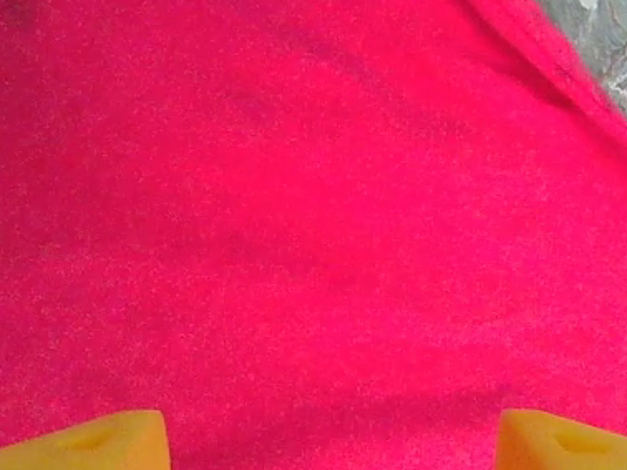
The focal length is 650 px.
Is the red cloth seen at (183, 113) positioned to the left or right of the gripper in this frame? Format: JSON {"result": "left"}
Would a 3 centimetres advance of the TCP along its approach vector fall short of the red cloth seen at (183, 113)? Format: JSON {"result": true}
